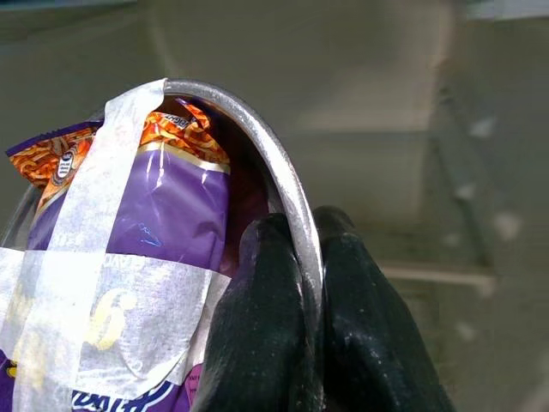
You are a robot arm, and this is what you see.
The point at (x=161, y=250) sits 0.097 m from the camera.
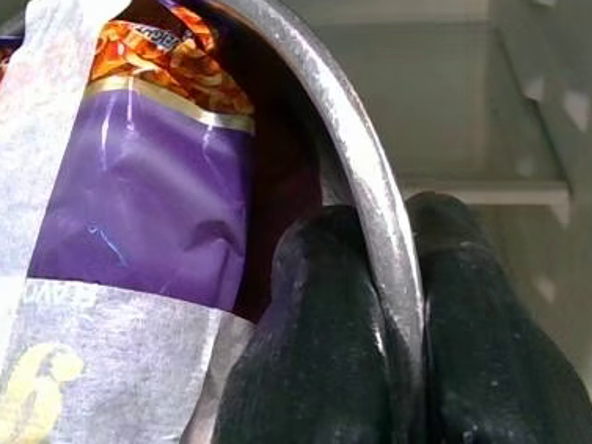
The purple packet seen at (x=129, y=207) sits 0.103 m from the camera.
